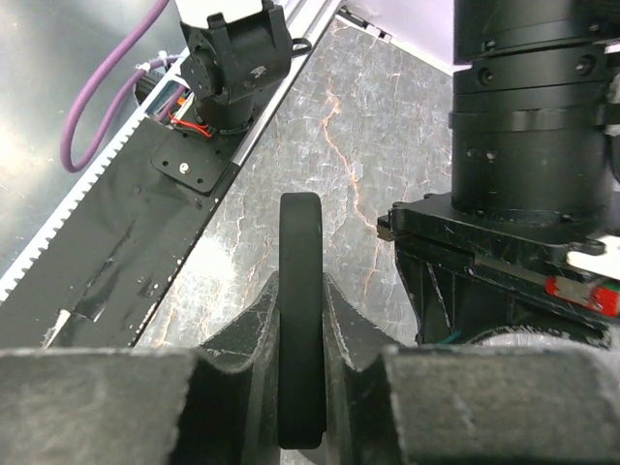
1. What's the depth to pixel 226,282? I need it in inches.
Around 15.0in.
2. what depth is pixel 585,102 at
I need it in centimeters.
About 11.8cm.
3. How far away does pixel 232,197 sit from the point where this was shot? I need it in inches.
About 16.1in.
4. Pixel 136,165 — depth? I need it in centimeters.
39.1cm, roughly.
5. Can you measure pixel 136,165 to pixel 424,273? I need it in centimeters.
About 32.5cm apart.
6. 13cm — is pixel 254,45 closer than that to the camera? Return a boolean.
False
